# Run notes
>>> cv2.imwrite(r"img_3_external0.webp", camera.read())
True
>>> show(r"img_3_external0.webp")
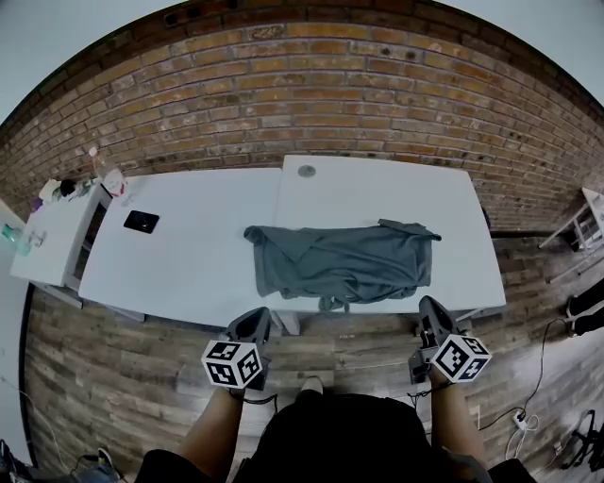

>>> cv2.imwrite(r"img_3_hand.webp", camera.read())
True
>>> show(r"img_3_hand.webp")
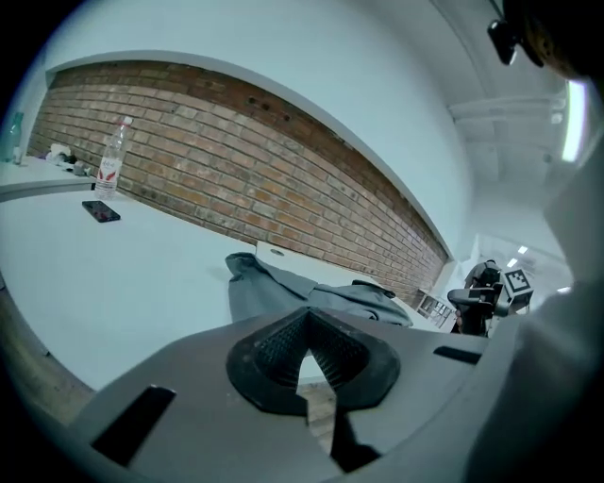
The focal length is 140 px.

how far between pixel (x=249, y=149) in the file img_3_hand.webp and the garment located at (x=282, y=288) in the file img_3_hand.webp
I'd say 63.2 centimeters.
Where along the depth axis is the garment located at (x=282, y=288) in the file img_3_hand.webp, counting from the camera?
25.7 centimeters.
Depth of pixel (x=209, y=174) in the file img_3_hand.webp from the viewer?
Depth: 53.4 centimeters.
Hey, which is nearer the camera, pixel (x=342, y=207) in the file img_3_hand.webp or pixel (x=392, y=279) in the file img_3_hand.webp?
Pixel (x=342, y=207) in the file img_3_hand.webp, it seems.
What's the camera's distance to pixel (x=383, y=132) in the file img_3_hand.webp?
It's roughly 62.0 centimeters from the lens.
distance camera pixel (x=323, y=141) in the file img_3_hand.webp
That's 66.8 centimeters.
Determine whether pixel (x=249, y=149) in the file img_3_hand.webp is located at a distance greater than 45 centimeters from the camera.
yes
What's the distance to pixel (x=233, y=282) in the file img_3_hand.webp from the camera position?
Its depth is about 26.9 centimeters.
